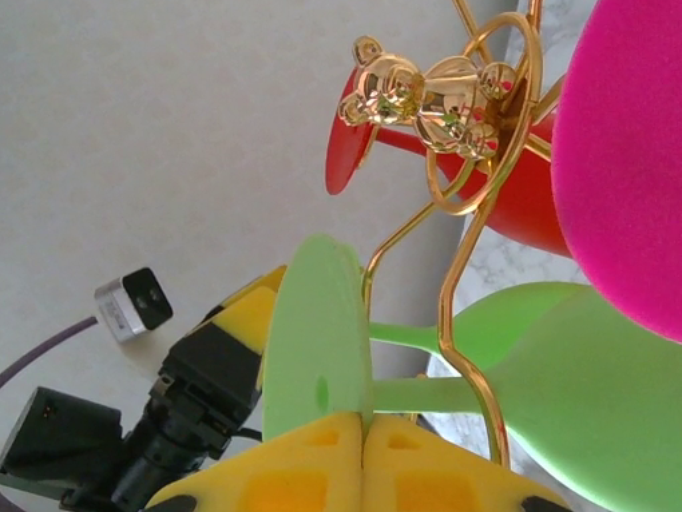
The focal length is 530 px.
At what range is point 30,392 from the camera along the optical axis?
0.724 m

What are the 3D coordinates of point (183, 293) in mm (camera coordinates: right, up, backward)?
(-224, -53, -760)

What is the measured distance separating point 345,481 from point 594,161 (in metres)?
0.065

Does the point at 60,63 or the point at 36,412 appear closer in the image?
the point at 36,412

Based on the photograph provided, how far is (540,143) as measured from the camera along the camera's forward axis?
16.9 centimetres

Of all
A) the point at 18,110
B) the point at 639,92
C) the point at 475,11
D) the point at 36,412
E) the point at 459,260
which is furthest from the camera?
the point at 475,11

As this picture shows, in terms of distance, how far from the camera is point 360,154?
0.252 metres

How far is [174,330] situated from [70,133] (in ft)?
1.470

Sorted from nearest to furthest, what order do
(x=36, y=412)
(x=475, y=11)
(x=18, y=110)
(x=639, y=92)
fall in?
1. (x=639, y=92)
2. (x=36, y=412)
3. (x=18, y=110)
4. (x=475, y=11)

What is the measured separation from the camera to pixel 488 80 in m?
0.163

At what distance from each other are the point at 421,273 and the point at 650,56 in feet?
2.565

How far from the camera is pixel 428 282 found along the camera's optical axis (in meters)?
0.861

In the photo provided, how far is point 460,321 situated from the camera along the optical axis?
260 mm

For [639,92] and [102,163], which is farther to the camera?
[102,163]

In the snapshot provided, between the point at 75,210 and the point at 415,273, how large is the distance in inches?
19.78

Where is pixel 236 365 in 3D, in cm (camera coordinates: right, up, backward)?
(-6.3, -6.6, -32.1)

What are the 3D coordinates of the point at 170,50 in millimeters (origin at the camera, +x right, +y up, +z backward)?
(-228, 276, -700)

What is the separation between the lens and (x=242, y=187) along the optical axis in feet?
2.483

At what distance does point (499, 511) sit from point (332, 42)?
77.5cm

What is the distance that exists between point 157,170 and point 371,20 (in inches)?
14.89

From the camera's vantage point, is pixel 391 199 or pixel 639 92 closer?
pixel 639 92

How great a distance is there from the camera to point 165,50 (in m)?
0.699

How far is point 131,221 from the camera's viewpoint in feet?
2.373
